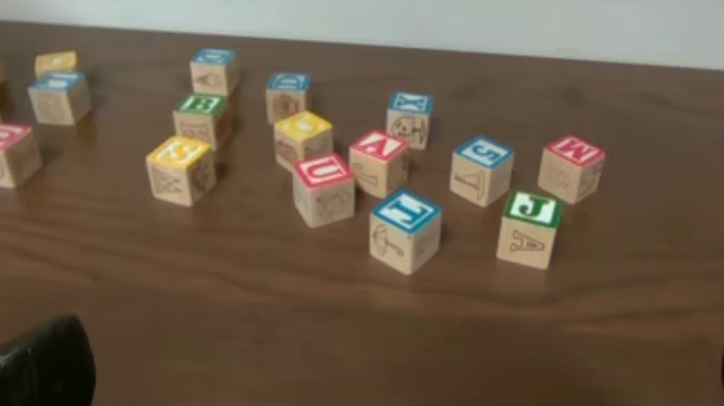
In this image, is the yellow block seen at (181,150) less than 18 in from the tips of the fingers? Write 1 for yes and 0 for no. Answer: 1
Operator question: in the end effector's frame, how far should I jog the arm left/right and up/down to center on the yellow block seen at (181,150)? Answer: 5.5 in left and 3.7 in down
